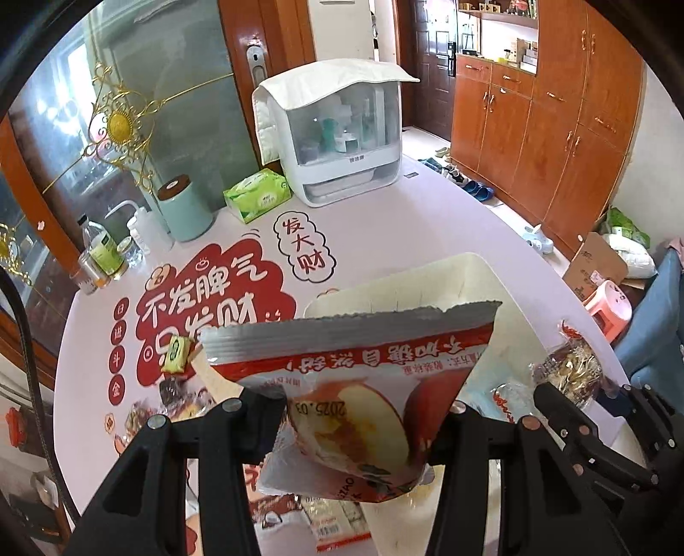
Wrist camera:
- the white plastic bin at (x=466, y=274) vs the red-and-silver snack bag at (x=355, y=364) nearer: the red-and-silver snack bag
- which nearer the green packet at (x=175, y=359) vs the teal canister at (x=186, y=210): the green packet
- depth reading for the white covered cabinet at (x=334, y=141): 17.0 in
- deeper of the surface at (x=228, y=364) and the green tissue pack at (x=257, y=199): the green tissue pack at (x=257, y=199)
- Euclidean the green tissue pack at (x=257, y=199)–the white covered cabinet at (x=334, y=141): 7.7 in
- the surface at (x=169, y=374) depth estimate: 12.9 in
